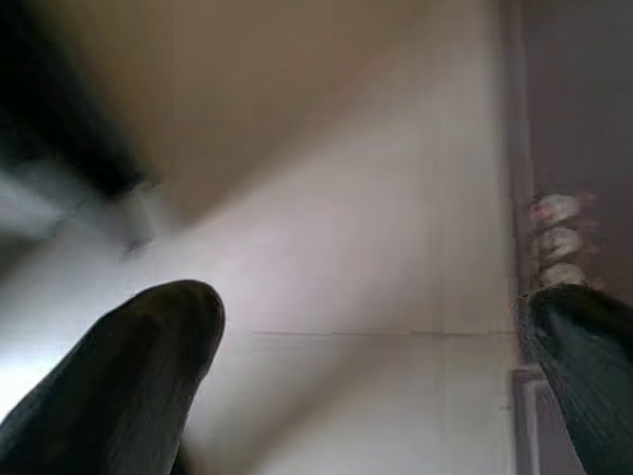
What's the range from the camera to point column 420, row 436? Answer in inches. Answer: I'd estimate 26.0 in.
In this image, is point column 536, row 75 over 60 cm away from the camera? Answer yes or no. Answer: Yes
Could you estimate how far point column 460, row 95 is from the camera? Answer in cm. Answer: Maybe 84.1 cm.
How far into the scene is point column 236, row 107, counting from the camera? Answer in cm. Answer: Point column 236, row 107 sits about 83.4 cm away.
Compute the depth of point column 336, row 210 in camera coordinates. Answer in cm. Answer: Point column 336, row 210 sits about 78.9 cm away.
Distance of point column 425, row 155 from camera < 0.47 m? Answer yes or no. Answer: No
